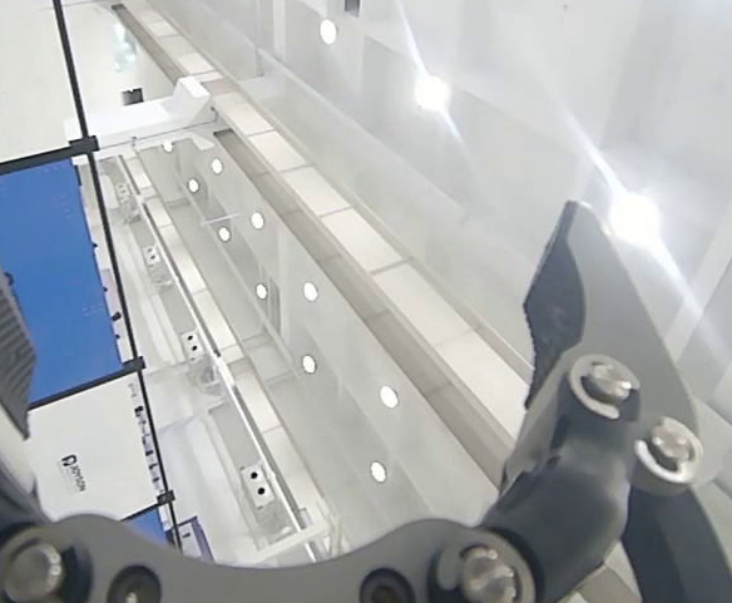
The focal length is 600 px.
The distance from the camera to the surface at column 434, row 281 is six hundred three centimetres.
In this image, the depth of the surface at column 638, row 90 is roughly four hundred seven centimetres.
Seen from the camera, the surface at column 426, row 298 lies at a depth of five hundred eighty-nine centimetres.
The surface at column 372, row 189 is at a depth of six hundred twenty-eight centimetres.
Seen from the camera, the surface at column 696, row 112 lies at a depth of three hundred eighty-seven centimetres.
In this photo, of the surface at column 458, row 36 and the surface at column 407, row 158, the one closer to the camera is the surface at column 458, row 36.
